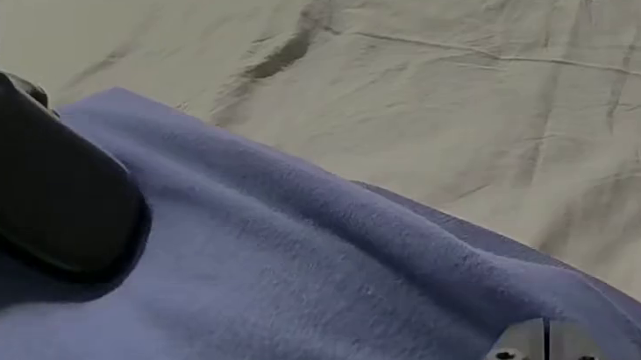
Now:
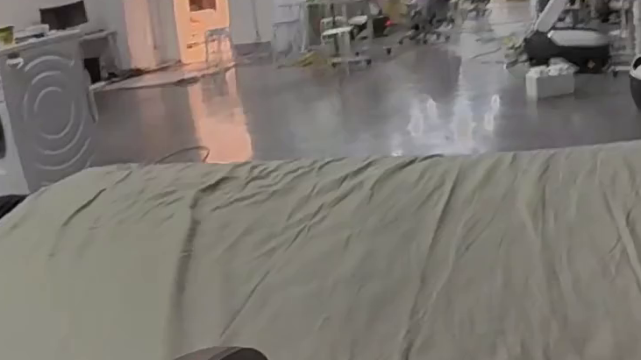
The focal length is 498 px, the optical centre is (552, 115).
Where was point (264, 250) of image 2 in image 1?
out of view
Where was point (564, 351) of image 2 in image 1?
out of view
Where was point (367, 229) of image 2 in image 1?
out of view
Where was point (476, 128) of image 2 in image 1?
out of view
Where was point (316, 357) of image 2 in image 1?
out of view
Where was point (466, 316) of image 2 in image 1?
out of view
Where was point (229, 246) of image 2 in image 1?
out of view
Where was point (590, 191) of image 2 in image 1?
out of view
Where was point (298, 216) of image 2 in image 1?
out of view
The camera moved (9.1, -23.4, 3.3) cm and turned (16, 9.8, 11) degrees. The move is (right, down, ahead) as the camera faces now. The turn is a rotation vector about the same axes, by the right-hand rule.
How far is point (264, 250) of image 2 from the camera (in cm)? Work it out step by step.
Match in image 1: out of view, so can't triangulate
Depth ≈ 63.3 cm
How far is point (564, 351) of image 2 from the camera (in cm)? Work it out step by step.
Match in image 1: out of view, so can't triangulate
Depth ≈ 45.2 cm
